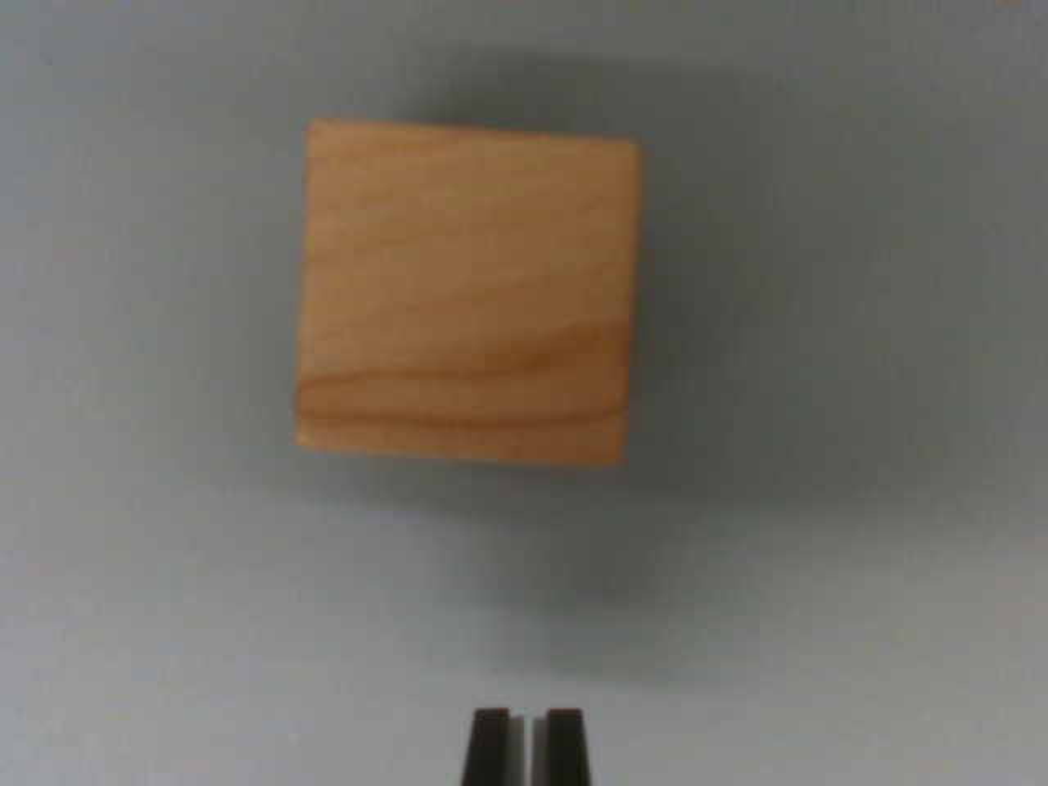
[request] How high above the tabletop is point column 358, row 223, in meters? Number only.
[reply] 0.041
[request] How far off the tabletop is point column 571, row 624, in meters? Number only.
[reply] 0.000
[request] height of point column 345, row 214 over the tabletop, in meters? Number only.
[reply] 0.041
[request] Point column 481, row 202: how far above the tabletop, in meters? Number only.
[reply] 0.042
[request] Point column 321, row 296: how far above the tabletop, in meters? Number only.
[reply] 0.041
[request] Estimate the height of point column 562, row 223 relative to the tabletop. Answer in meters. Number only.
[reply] 0.042
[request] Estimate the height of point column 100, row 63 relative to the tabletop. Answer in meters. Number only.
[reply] 0.000
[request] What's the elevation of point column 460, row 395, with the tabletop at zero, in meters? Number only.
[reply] 0.042
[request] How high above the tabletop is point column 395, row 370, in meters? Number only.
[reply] 0.042
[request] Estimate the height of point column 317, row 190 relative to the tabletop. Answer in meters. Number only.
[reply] 0.041
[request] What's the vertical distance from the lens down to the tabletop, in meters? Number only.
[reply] 0.175
